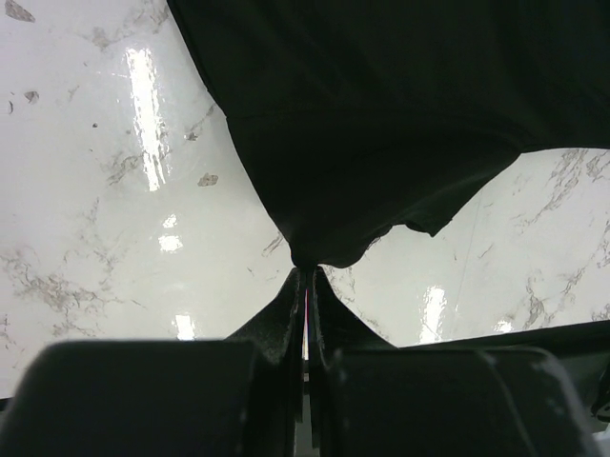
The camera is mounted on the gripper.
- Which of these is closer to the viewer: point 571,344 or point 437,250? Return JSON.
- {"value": "point 437,250"}
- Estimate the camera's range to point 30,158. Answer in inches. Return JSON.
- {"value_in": 7.1}
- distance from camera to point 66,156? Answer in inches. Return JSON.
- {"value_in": 7.2}
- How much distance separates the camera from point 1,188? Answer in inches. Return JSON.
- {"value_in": 7.2}
